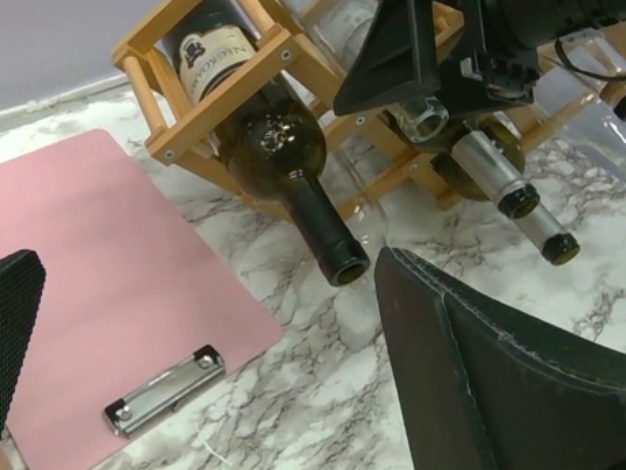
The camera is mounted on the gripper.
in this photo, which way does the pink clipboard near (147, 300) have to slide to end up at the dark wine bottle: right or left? right
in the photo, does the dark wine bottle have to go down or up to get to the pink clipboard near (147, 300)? down
